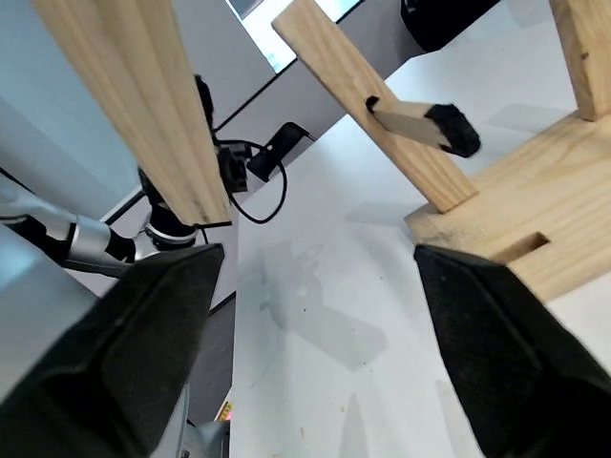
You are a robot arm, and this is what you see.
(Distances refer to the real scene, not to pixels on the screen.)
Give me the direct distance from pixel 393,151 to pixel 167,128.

6.9 inches

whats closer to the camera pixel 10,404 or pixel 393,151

Pixel 10,404

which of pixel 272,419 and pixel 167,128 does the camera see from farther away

Pixel 272,419

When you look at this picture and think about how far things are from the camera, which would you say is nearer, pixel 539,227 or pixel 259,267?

Pixel 539,227

